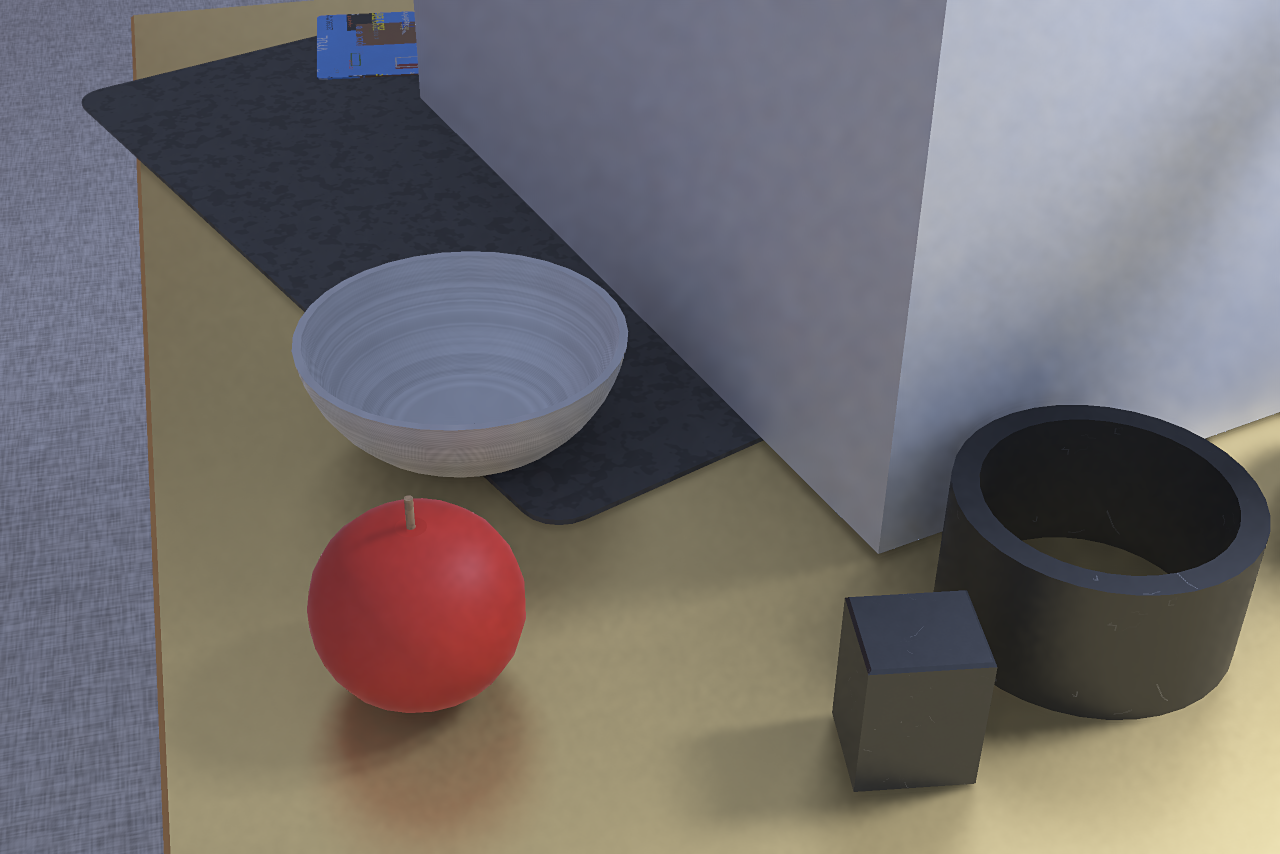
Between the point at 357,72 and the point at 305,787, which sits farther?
the point at 357,72

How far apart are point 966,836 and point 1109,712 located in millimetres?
65

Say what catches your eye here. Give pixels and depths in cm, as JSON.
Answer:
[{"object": "block", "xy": [912, 690], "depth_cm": 43.5}]

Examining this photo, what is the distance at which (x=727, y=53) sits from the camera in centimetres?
53.9

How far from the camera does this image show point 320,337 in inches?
22.88

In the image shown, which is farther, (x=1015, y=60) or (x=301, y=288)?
(x=301, y=288)

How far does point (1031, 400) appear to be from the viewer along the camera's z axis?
0.534m

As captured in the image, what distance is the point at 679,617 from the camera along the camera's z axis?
0.515 m

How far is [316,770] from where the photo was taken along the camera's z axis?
0.461 meters

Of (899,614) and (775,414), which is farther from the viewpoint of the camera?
(775,414)

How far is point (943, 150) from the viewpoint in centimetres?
45.7

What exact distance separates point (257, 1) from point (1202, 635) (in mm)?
2853

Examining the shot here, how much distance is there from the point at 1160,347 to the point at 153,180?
452mm

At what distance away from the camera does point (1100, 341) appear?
1.756 ft

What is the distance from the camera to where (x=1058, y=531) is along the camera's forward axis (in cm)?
54.8

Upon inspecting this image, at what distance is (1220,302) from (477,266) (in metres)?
0.263

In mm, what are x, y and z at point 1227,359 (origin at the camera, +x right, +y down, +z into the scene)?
(205, -24, 574)

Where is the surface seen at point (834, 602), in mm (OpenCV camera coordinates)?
(62, 56, 522)
